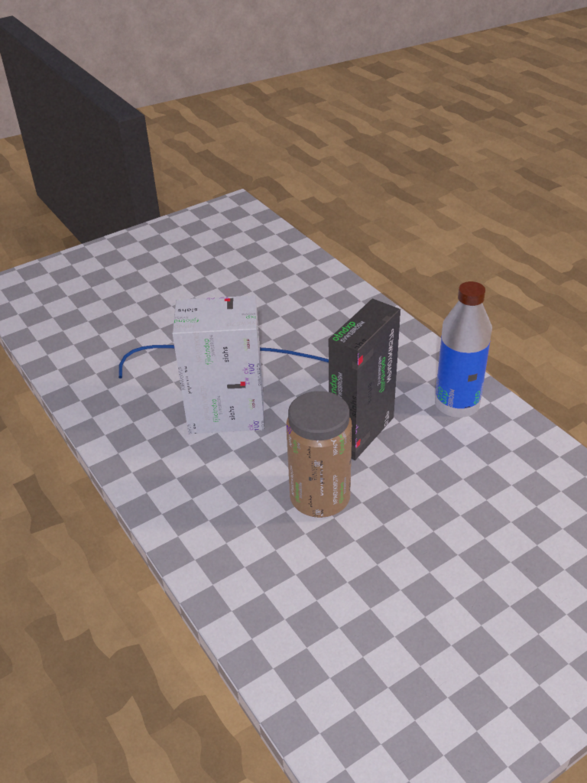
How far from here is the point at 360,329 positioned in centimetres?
92.6

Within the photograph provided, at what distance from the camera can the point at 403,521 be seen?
0.942 meters

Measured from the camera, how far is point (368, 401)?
977mm

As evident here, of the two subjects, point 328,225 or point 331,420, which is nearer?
point 331,420

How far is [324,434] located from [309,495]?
92mm

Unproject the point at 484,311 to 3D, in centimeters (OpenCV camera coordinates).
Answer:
(22.1, -9.3, 98.2)

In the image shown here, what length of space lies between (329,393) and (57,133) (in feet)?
5.760

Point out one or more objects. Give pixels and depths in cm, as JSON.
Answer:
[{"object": "box", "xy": [219, 363], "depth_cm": 98.3}, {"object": "bottle", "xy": [463, 353], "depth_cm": 99.6}]

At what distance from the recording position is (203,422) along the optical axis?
1.045 metres

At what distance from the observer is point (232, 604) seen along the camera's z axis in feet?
2.850

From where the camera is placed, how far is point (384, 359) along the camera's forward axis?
0.969 metres

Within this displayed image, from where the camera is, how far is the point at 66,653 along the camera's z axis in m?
1.546

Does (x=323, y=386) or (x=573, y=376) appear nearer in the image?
(x=323, y=386)

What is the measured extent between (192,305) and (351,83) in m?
2.751

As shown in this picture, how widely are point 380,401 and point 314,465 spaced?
0.522ft

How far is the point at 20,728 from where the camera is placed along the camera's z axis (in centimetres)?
144.2

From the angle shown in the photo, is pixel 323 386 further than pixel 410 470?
Yes

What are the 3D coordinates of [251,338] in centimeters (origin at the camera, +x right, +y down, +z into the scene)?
(-4.7, -6.0, 96.1)
